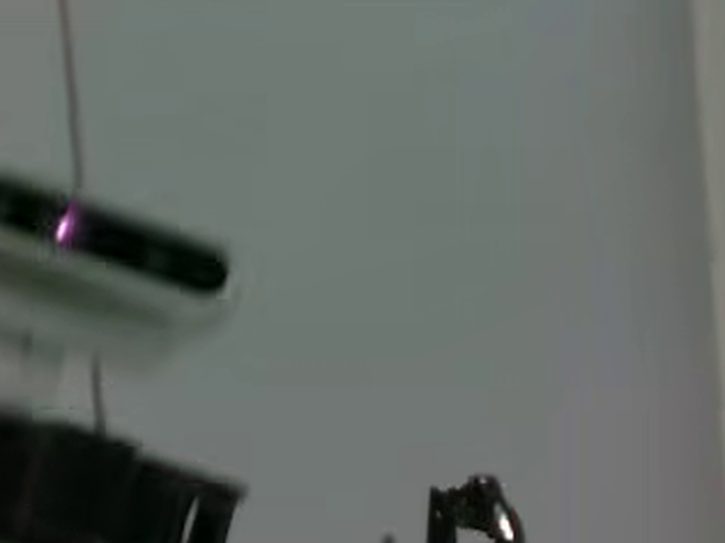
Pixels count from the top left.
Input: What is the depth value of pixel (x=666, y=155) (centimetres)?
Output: roughly 89.8 cm
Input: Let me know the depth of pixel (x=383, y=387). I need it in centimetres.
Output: roughly 85.4 cm
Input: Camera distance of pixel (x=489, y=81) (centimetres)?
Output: roughly 86.1 cm
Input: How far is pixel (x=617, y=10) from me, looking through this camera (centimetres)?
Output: roughly 88.3 cm
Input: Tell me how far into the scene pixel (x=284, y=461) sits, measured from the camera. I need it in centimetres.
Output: roughly 83.9 cm
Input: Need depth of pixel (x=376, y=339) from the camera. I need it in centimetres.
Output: roughly 85.0 cm
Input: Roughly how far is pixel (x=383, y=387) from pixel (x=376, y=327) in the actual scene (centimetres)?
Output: roughly 3.7 cm
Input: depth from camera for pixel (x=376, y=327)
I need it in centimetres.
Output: roughly 84.9 cm
